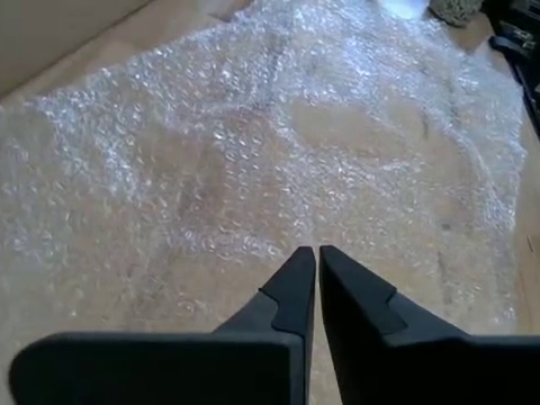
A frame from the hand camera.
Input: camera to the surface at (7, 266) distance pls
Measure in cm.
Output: Approximately 17 cm.
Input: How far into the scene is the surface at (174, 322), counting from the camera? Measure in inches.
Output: Approximately 7 in.
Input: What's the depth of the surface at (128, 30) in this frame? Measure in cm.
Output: Approximately 29 cm.
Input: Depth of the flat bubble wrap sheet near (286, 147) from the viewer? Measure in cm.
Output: Approximately 26 cm.
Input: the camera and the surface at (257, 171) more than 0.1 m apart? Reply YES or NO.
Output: YES.
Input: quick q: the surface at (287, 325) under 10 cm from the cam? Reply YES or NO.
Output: YES.
